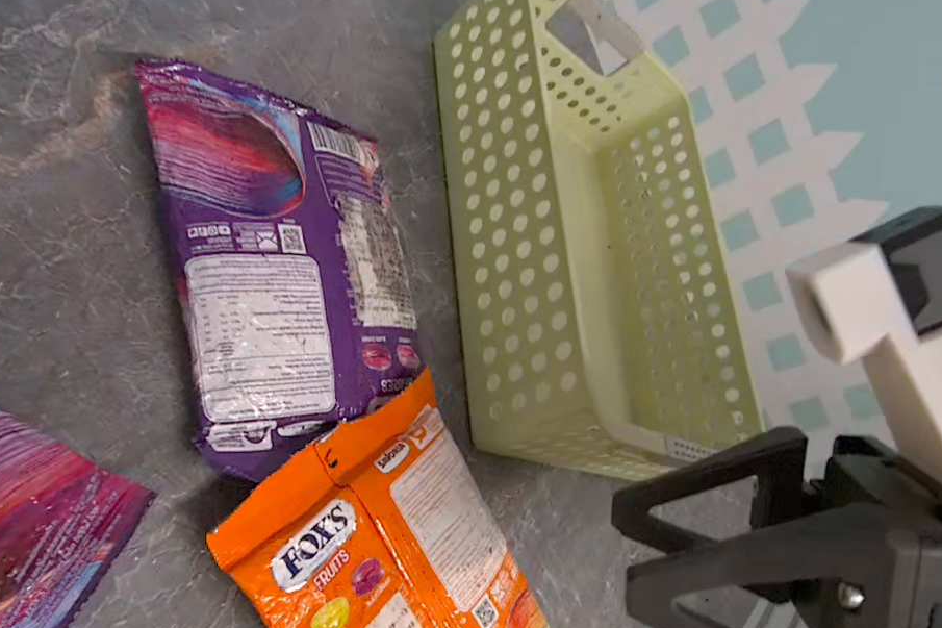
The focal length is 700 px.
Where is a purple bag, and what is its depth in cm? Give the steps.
Pixel: (277, 204)
Edge pixels: (258, 89), (316, 434)
Apparent size = √((316 − 258)² + (434 − 89)²) = 350 px
True size ≈ 14.7 cm
Depth = focal length × true size / apparent size = 700 × 14.7 / 350 = 29.4 cm
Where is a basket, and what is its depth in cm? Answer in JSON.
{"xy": [548, 287], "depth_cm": 35.3}
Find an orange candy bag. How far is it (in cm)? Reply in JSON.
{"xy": [360, 548], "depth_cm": 28.9}
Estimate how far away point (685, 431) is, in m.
0.491
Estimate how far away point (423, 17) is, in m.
0.465
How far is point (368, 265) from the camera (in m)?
0.329
